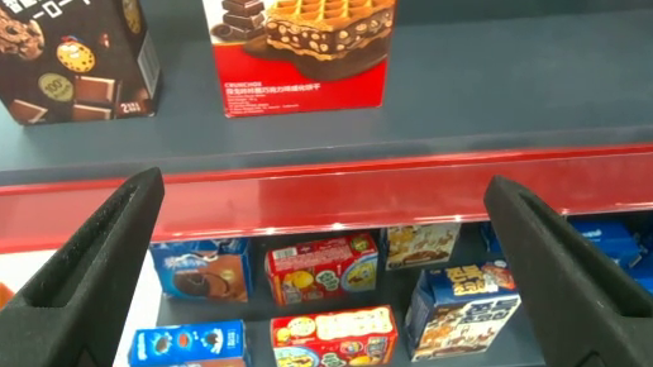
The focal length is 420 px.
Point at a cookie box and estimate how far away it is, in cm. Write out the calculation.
Position in the image: (323, 342)
Opposite edges: (274, 347), (396, 334)
Size in pixels = √((396 - 274)² + (347 - 334)²) = 123 px
Real size ≈ 14.1 cm
Depth = focal length · real size / size in pixels = 420 · 14.1 / 123 = 48.1 cm
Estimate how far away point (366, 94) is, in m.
0.252
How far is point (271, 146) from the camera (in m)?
0.235
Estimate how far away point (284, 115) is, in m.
0.257
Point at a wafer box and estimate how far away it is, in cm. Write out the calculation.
Position in the image: (300, 28)
Opposite edges: (213, 46), (389, 46)
Size in pixels = 389 - 213 = 176 px
Real size ≈ 9.8 cm
Depth = focal length · real size / size in pixels = 420 · 9.8 / 176 = 23.4 cm
